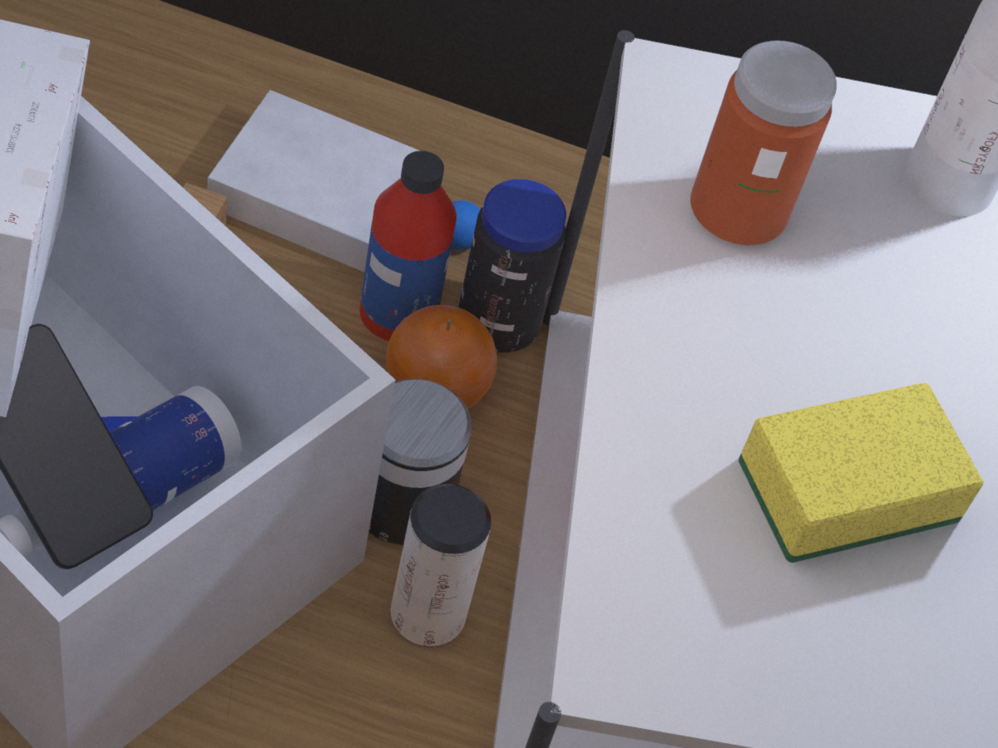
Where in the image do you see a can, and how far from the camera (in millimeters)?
(439,564), 1262 millimeters

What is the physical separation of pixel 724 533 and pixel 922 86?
29.20 inches

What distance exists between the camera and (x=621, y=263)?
1179mm

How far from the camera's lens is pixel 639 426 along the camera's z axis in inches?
43.64

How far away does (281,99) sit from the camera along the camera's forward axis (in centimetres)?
159.1

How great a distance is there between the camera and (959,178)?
121.7 centimetres

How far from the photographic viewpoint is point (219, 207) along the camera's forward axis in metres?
1.52

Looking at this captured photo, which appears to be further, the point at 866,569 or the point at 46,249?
the point at 46,249

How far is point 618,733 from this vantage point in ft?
3.29

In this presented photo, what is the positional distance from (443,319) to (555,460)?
0.440 feet

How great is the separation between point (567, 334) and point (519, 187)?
0.14m

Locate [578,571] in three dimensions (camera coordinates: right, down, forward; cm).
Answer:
(4.3, 10.6, 104.6)

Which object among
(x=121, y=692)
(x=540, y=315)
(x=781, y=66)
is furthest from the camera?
(x=540, y=315)

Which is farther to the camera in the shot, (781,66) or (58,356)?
(58,356)

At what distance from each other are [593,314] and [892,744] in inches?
12.22

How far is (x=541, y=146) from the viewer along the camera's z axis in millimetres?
1653

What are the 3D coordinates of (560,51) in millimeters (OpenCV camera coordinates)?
(57, -296, 1794)

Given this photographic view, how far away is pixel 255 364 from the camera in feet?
4.32
